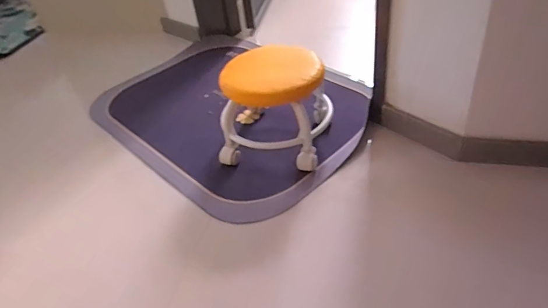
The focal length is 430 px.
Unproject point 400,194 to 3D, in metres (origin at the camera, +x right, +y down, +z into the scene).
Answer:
(0.267, 0.086, 0.904)

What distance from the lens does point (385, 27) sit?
0.908 metres

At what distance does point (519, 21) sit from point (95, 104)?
3.468 feet

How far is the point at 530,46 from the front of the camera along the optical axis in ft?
2.407

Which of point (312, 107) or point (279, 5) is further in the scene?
point (279, 5)

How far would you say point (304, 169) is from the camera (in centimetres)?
93.4

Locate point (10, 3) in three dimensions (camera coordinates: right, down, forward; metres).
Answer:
(-1.295, -0.738, 2.099)

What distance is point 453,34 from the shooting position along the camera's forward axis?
0.810 metres

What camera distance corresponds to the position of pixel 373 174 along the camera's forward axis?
92.6 centimetres

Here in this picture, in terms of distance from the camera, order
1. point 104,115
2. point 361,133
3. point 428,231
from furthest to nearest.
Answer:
point 104,115, point 361,133, point 428,231

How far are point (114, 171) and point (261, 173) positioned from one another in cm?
32.6

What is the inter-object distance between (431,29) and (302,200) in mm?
424

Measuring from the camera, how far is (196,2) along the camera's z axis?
4.802 ft

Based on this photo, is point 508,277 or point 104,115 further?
point 104,115

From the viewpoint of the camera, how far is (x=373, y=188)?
0.897 metres

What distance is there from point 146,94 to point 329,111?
0.599m

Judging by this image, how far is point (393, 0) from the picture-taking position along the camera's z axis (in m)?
0.863

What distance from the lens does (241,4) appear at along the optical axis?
1509mm

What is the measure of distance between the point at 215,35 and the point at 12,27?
3.405 feet

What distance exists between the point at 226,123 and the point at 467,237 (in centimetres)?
54.7

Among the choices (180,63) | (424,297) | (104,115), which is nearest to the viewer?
(424,297)

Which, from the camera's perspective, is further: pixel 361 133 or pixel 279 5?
pixel 279 5

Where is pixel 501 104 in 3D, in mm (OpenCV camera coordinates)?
(421, -92, 791)
